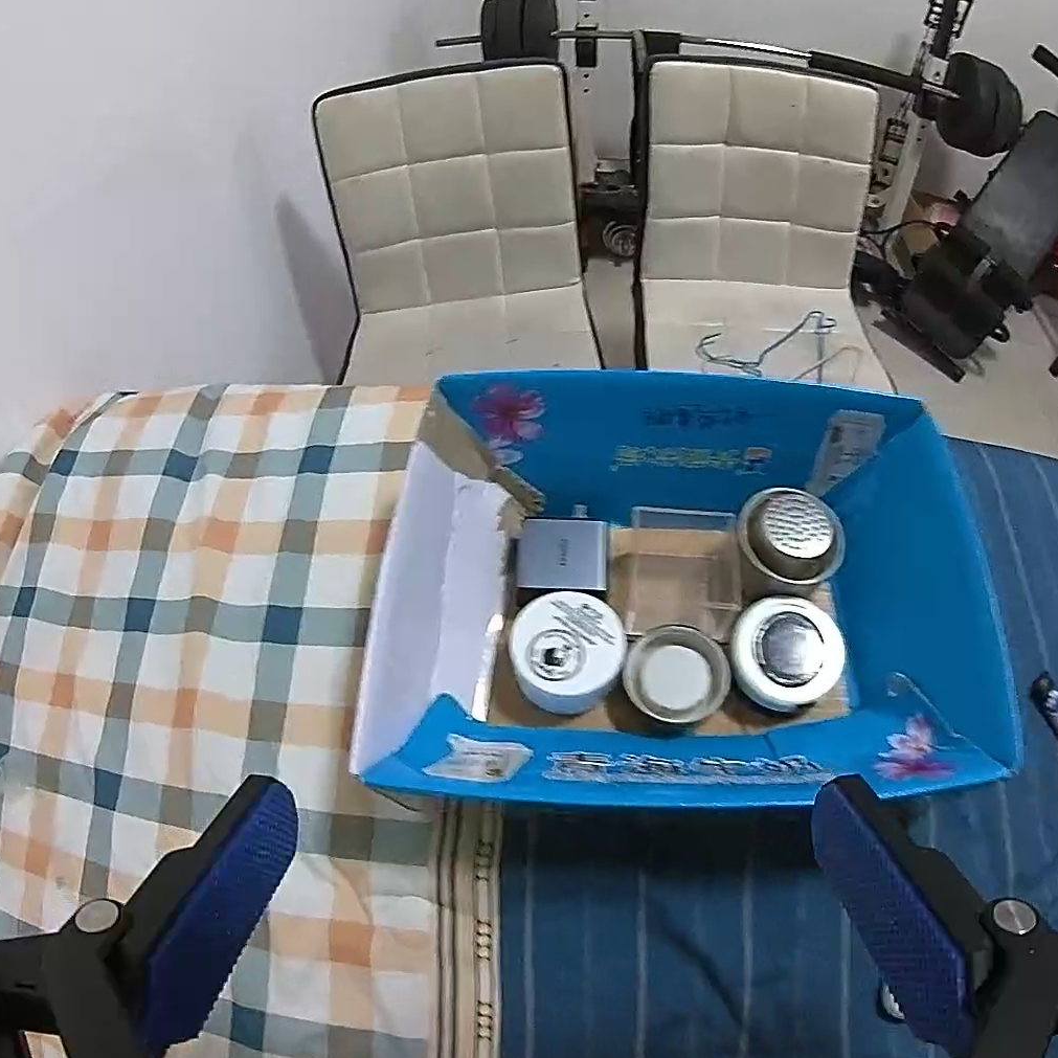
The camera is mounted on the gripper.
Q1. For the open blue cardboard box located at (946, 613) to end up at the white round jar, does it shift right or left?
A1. left

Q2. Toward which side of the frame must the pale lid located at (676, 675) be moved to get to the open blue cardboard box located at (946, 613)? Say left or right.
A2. right

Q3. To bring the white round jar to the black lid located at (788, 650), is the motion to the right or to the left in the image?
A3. right

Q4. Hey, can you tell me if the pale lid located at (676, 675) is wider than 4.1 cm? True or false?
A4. true

